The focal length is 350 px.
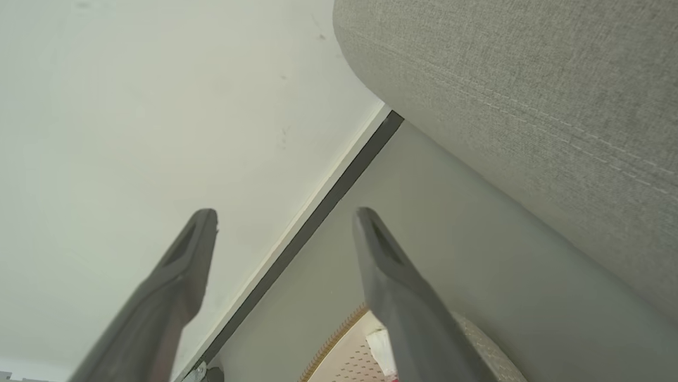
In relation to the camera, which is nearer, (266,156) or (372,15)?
(372,15)

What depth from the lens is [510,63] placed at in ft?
0.664

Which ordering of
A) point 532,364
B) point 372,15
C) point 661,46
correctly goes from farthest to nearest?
point 532,364
point 372,15
point 661,46

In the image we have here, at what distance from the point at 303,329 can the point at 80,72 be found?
64.5 centimetres

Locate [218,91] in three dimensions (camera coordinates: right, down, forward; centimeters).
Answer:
(-20.8, -17.3, 57.9)

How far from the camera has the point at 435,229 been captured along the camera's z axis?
0.592m

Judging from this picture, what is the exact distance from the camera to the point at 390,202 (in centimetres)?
68.9

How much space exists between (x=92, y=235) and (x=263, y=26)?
53.8cm

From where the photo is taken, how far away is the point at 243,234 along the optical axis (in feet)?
2.515

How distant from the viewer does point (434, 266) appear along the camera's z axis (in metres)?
0.568

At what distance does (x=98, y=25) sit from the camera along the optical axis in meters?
0.471

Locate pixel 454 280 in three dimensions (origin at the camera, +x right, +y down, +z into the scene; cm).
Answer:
(17.5, 13.6, 53.6)

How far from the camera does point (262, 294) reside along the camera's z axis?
2.932 feet

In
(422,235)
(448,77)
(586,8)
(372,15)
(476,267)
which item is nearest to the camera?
(586,8)

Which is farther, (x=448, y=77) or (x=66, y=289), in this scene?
(x=66, y=289)

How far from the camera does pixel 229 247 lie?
776mm

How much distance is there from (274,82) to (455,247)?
0.409 metres

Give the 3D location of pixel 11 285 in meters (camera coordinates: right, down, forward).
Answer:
(-0.724, 0.207, 0.647)

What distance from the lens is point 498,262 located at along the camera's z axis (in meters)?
0.496

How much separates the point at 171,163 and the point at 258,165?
16.7cm

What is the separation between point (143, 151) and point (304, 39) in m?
0.348

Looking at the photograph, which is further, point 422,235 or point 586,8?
point 422,235

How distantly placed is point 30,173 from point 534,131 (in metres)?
0.743
